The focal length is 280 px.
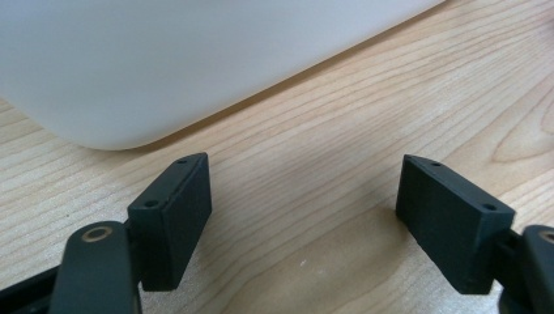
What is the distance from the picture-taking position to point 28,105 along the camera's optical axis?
0.085 meters

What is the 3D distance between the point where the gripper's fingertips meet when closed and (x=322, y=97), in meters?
0.039

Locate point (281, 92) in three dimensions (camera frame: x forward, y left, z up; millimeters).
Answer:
(131, -3, 30)

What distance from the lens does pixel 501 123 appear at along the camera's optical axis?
4.84 inches

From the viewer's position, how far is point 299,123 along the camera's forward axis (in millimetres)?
122

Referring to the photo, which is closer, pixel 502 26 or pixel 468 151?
pixel 468 151

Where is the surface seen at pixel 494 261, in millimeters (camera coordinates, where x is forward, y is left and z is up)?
(61, -48, -23)

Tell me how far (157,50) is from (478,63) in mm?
150

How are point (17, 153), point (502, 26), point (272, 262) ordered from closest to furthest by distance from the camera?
1. point (272, 262)
2. point (17, 153)
3. point (502, 26)

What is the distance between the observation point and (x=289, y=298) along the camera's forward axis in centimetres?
8.9

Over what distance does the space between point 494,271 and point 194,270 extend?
82 millimetres

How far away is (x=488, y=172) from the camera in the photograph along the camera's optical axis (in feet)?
0.365

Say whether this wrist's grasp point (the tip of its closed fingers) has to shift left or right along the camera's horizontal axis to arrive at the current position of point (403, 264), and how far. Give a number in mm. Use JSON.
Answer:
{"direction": "right", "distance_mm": 32}

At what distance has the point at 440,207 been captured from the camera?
71mm

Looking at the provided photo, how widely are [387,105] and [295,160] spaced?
0.051 m

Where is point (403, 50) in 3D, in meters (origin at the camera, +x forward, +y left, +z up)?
(0.145, -0.066, 0.055)

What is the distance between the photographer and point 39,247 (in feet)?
0.318

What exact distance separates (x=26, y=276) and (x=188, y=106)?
0.255 feet

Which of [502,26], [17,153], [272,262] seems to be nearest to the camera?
[272,262]

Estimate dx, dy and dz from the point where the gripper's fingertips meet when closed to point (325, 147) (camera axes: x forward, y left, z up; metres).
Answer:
(0.004, -0.010, 0.010)

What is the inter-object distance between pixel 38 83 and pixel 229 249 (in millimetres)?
75

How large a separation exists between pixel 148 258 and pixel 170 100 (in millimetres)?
58

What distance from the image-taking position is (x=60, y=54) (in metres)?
0.074

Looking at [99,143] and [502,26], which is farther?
[502,26]

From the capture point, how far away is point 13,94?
8.1 centimetres

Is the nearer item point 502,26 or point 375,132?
point 375,132

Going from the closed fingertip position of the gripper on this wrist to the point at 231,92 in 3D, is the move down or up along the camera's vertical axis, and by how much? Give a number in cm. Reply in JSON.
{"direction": "up", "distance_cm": 3.2}
